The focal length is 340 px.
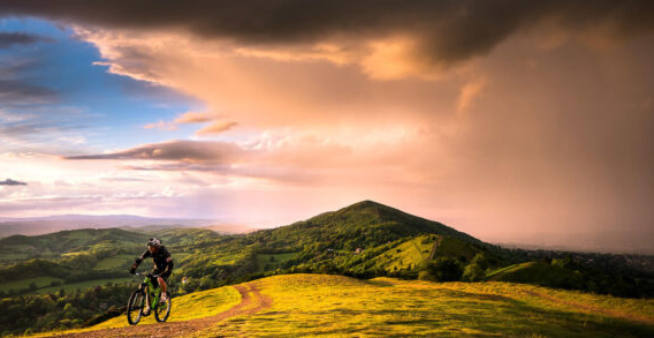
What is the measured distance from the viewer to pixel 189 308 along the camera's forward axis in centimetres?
4457

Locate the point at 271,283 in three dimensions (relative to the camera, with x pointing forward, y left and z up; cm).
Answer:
(6907, 1206, -2437)

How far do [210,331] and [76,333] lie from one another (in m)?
9.75

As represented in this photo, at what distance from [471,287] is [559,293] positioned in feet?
38.8

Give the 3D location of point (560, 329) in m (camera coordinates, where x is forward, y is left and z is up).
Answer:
(23.87, -15.27, -10.89)

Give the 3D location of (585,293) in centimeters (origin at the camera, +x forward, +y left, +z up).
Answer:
(4590, -3240, -1629)

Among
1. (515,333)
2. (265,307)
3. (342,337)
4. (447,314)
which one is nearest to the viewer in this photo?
(342,337)

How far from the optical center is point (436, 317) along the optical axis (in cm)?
2570

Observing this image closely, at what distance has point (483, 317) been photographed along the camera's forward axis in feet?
86.1

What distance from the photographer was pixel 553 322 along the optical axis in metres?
25.7

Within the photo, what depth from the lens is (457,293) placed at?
42.6 meters

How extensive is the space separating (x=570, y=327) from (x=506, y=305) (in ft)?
27.7

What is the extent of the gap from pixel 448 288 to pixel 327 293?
17183 millimetres

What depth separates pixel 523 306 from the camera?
33.2 meters

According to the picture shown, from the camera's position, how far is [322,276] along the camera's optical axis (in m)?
73.9

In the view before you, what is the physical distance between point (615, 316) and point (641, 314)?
4.89 m

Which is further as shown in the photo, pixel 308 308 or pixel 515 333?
pixel 308 308

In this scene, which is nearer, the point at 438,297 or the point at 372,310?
the point at 372,310

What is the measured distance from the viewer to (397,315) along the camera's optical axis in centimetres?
2631

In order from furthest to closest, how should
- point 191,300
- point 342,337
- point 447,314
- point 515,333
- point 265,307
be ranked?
point 191,300
point 265,307
point 447,314
point 515,333
point 342,337

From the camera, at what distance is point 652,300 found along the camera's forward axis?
37969 millimetres

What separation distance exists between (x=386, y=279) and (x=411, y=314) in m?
55.9

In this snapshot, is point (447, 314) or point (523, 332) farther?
point (447, 314)
